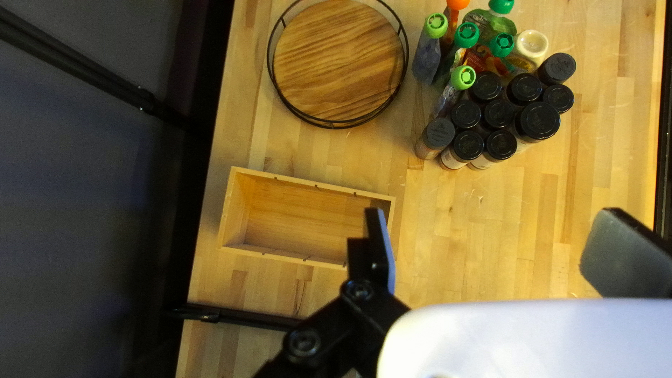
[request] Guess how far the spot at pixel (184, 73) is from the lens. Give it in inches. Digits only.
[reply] 33.3
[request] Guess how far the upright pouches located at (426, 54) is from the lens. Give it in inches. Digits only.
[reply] 22.5
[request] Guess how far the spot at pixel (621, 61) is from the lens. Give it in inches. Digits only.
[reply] 24.9
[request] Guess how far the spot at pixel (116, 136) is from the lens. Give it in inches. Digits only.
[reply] 25.4
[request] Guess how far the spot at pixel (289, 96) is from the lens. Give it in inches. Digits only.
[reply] 25.2
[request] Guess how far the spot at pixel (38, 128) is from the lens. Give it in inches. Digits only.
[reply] 19.8
